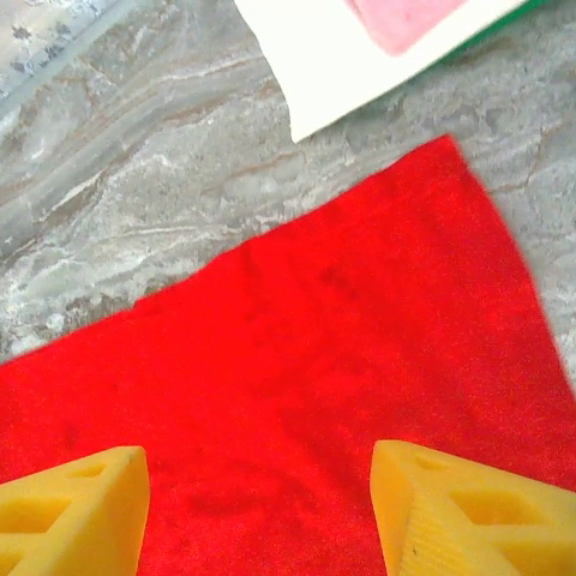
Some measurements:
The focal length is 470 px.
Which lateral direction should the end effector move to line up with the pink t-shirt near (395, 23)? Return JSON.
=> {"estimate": "right"}
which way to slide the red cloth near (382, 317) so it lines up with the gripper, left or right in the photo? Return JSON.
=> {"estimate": "left"}
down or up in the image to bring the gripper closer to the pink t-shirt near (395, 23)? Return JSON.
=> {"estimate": "up"}
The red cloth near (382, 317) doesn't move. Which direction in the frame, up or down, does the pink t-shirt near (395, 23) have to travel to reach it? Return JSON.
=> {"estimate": "down"}
